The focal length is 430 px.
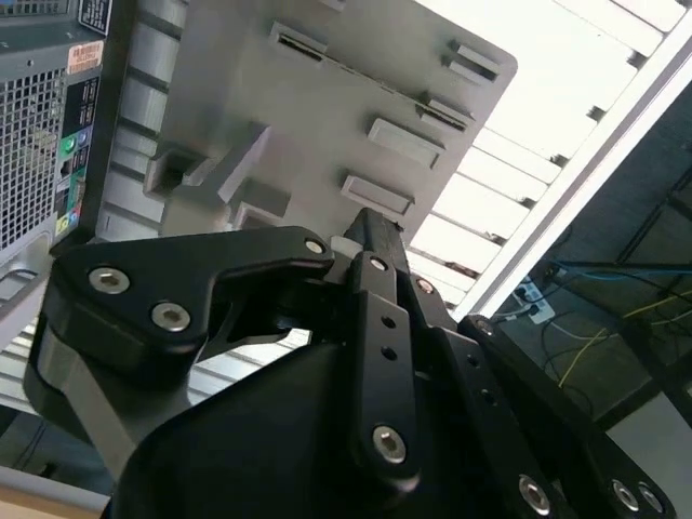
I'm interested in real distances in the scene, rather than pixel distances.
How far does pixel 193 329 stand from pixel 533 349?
1.605 metres

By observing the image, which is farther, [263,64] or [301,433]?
[263,64]

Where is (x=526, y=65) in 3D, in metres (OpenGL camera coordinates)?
(0.126, 0.132, -0.295)

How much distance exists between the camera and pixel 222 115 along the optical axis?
31.5 cm

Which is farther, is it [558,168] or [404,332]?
[558,168]

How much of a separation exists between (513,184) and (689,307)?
139.4cm

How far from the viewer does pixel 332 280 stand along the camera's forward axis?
0.379ft

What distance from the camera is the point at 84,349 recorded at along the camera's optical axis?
0.071 m

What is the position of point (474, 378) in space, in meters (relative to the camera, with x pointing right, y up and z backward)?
(0.027, -0.026, -0.089)

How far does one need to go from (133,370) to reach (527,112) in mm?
320

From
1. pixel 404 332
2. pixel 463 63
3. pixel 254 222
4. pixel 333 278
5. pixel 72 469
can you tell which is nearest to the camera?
pixel 404 332

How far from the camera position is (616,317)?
1357mm

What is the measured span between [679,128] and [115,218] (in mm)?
1292

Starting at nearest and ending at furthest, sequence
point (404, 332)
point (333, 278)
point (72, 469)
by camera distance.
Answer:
point (404, 332)
point (333, 278)
point (72, 469)

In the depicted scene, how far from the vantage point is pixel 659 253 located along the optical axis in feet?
4.053

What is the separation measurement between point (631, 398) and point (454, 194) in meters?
1.688

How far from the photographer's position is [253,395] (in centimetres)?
7.2

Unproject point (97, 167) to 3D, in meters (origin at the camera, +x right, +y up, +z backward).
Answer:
(-0.190, 0.069, -0.327)

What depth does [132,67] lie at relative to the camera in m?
0.305

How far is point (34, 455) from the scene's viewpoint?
1.821 m

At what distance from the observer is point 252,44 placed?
0.946 ft

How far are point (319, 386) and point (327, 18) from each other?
10.50 inches
